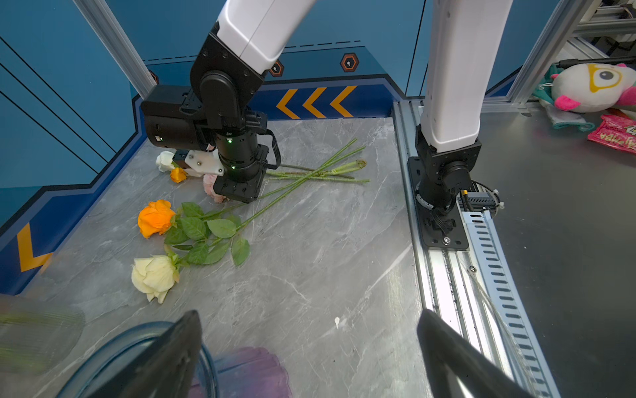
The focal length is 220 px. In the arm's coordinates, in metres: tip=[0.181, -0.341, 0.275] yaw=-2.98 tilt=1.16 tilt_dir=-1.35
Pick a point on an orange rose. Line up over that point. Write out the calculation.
Orange rose: pixel (153, 221)
Going straight down, the gripper lands at: (334, 371)
Error right in the picture ≈ -0.326 m
Error up in the picture ≈ 0.217 m
Picture right, in the arm's axes = (cos(yaw), sin(yaw)) = (cos(-2.98), sin(-2.98)) = (-0.987, -0.161)
Picture up, in the arm's axes = (-sin(yaw), cos(yaw)) = (0.161, -0.987)
Move = error right × picture right + error up × picture up = -0.326 × (-0.987, -0.161) + 0.217 × (0.161, -0.987) = (0.357, -0.162) m
Goal = tip + move = (0.181, -0.341) + (0.357, -0.162) = (0.538, -0.503) m
Distance to move = √(0.357² + (-0.162)²) = 0.392 m
Lined up before the move (within 0.02 m)? 0.392 ≥ 0.02, so no
